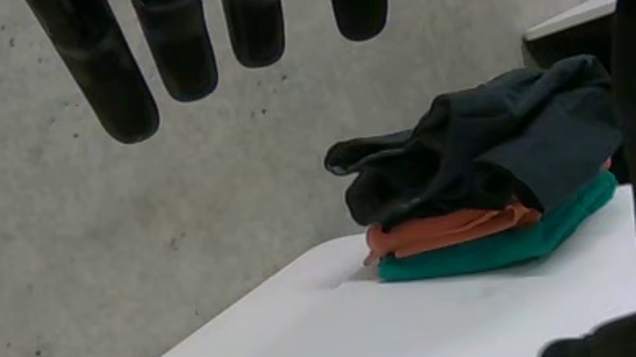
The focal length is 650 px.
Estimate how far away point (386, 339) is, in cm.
54.5
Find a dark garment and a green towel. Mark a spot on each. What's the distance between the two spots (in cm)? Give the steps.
Dark garment: at (533, 135), depth ≈ 54.0 cm
Green towel: at (515, 246), depth ≈ 57.4 cm
Gap across the image ≈ 9.3 cm
Depth gap = 57.4 - 54.0 = 3.4 cm
Total distance = √(gap across the image² + depth gap²) = √(9.3² + 3.4²) = 9.9 cm
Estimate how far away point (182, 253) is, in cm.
78.5
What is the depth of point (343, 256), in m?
0.842
